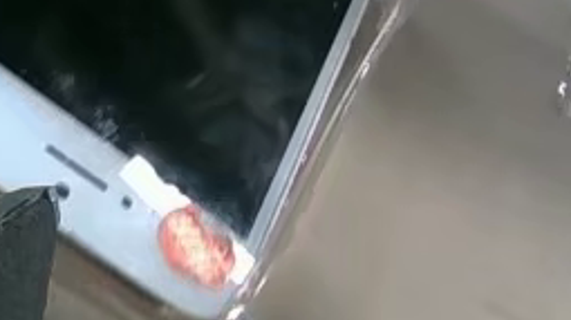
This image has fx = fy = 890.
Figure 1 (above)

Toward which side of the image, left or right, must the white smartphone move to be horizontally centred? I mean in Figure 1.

right

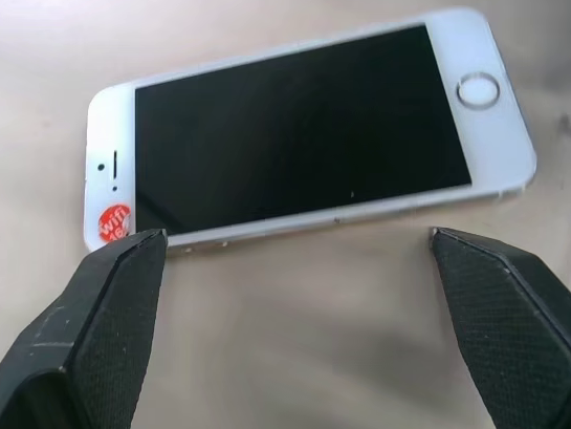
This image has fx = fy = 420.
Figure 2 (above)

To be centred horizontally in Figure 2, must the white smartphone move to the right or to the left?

left

